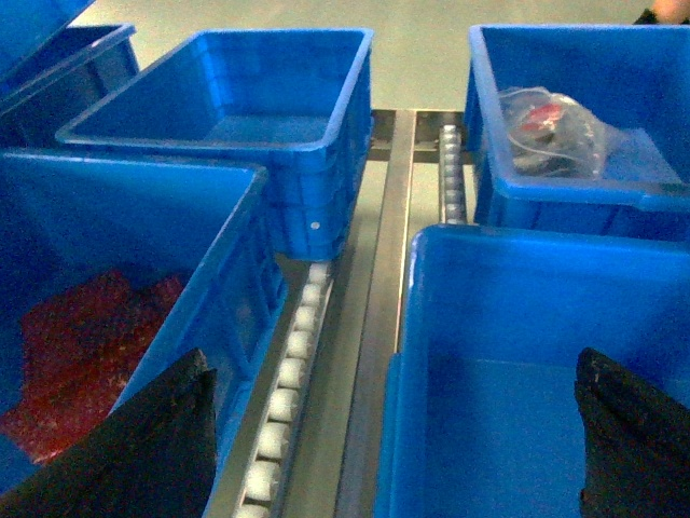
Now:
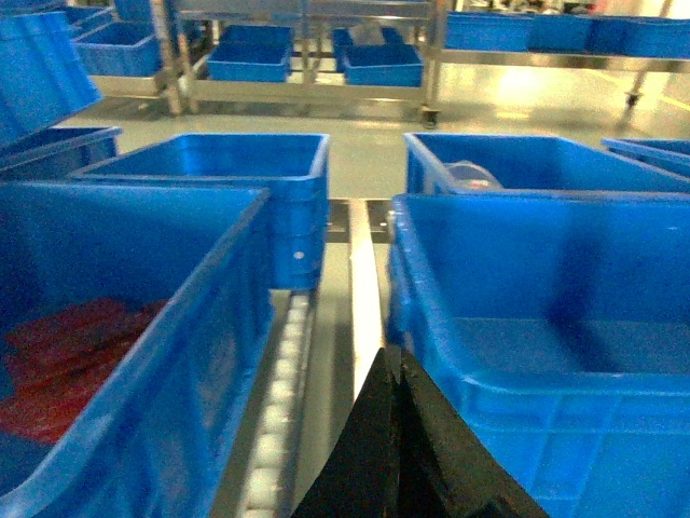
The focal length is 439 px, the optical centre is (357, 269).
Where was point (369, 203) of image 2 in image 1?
[422, 114]
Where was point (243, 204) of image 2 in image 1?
[240, 185]
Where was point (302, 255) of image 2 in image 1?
[319, 225]
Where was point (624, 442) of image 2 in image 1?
out of view
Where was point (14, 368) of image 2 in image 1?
[24, 368]
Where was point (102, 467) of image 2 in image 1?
out of view
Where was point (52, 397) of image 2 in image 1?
[53, 414]
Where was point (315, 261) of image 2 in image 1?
[336, 228]
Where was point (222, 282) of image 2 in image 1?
[188, 346]
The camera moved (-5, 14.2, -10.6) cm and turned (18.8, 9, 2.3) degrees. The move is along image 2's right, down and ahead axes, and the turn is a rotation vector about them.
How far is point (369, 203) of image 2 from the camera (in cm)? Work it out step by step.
Same point in image 1: (422, 114)
Lens distortion: small
With the camera's turn undone = (422, 114) rotated by (-18.8, -9, -2.3) degrees = (347, 264)
Shift in y = 264 - 203 = 61 px
Pixels from centre = 264 - 269 = -5 px
Depth = (focal length * move down - pixels from centre * move ahead) / shift = (439 * 14.2 - (-5) * (-10.6)) / 61 = (6233.8 - 53) / 61 = 6180.8 / 61 = 101.3 cm
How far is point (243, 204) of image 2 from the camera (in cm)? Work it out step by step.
Same point in image 1: (240, 185)
Lens distortion: small
With the camera's turn undone = (240, 185) rotated by (-18.8, -9, -2.3) degrees = (162, 337)
Shift in y = 337 - 204 = 133 px
Pixels from centre = 337 - 269 = 68 px
Depth = (focal length * move down - pixels from centre * move ahead) / shift = (439 * 14.2 - 68 * (-10.6)) / 133 = (6233.8 - (-720.8)) / 133 = 6954.6 / 133 = 52.3 cm
